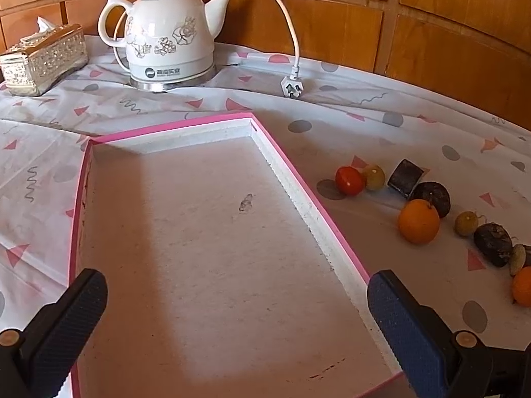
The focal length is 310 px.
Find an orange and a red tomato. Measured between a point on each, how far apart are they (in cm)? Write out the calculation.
Orange: at (418, 220), depth ≈ 23.1 cm
Red tomato: at (351, 181), depth ≈ 27.5 cm
Offset in the image plane ≈ 5.9 cm
Depth offset = 27.5 - 23.1 = 4.4 cm
Straight-line distance = √(offset in the image plane² + depth offset²) = √(5.9² + 4.4²) = 7.4 cm
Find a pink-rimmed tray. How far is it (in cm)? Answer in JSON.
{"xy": [238, 328], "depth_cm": 18.4}
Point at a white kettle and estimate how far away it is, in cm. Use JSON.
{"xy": [172, 29], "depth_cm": 41.3}
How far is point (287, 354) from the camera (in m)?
0.17
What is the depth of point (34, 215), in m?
0.26
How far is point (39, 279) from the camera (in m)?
0.20
